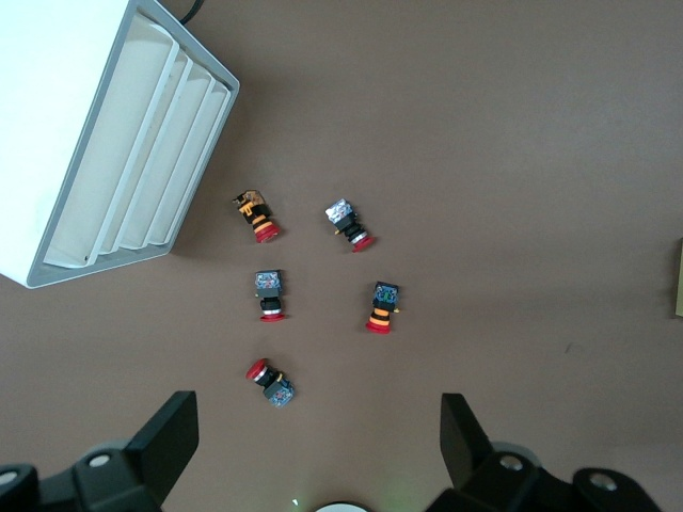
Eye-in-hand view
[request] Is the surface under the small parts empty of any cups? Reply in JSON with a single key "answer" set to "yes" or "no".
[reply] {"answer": "yes"}
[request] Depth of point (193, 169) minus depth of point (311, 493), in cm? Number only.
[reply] -9.7
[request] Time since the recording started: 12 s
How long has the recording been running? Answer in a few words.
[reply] 12 seconds
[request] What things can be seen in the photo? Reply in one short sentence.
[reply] A white slotted rack, five small parts with colored bands, and two black gripper fingers are on or above a brown surface.
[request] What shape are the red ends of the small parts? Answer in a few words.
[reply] Round, like small discs
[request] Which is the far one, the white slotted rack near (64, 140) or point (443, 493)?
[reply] white slotted rack near (64, 140)
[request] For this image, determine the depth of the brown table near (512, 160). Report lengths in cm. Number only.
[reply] 61.9
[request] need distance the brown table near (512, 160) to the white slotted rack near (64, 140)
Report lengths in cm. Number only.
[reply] 56.3
